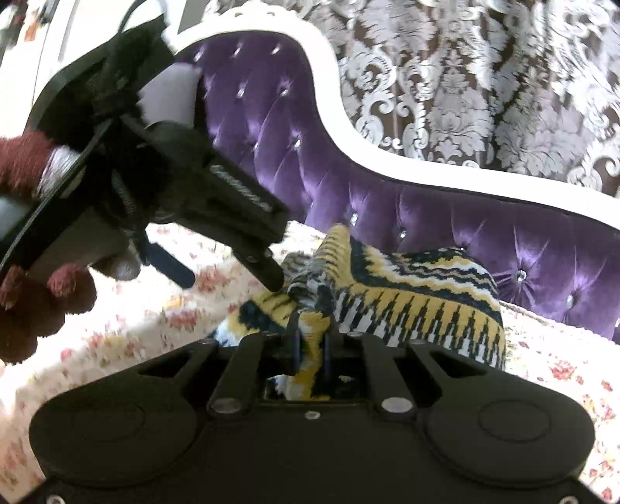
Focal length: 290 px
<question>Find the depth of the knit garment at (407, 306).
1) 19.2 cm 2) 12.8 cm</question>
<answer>1</answer>
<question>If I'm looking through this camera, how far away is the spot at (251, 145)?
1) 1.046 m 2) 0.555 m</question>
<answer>2</answer>
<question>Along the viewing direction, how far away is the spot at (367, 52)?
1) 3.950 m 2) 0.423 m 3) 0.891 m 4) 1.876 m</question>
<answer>2</answer>
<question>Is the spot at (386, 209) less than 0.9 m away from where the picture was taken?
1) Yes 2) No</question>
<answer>1</answer>
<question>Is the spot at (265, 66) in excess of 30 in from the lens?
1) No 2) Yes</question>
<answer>1</answer>
